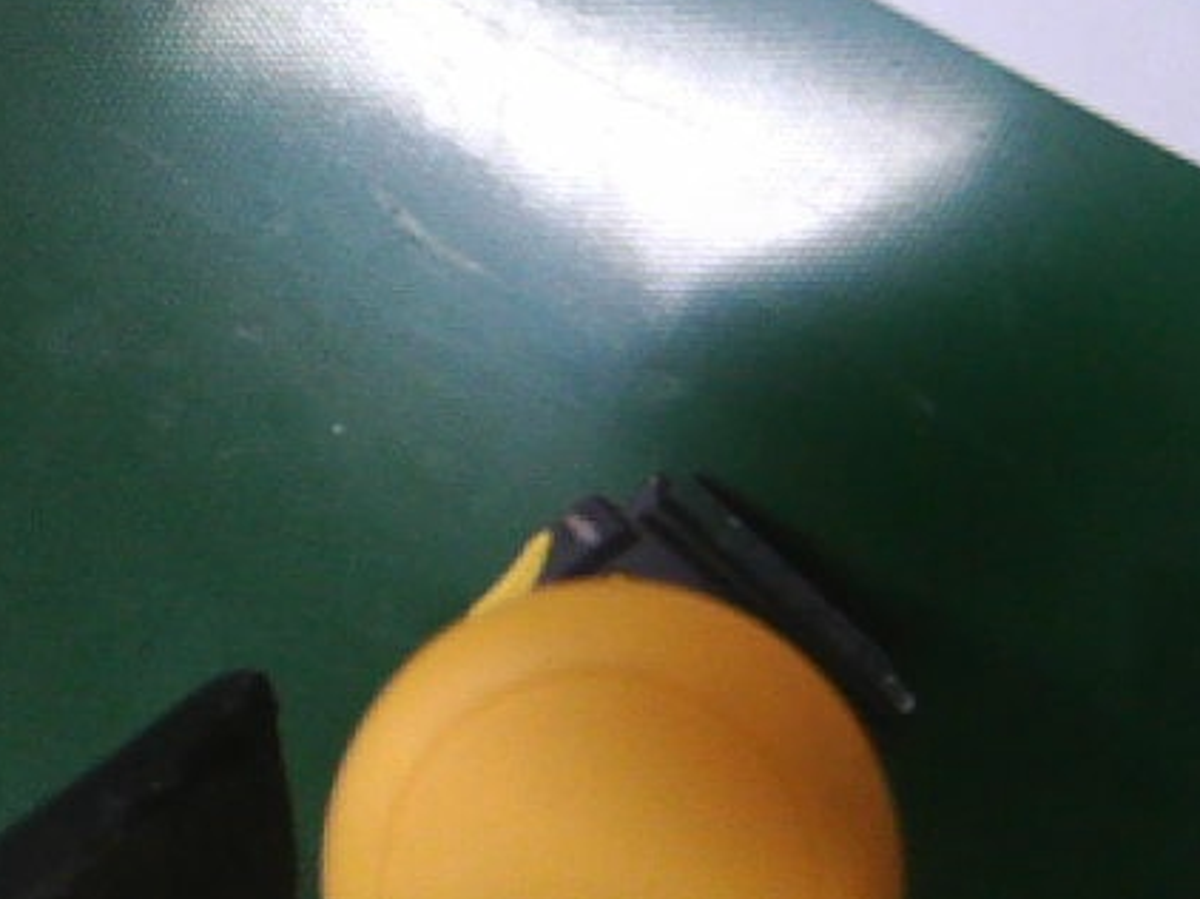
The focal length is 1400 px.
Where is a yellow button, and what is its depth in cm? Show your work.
Pixel: (615, 871)
Edge pixels: (325, 839), (897, 839)
Size in pixels = 897 - 325 = 572 px
True size ≈ 4.0 cm
Distance = focal length * true size / size in pixels = 1400 * 4.0 / 572 = 9.8 cm
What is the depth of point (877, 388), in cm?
16.4
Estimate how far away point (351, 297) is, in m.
0.17
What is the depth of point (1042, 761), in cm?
16.3
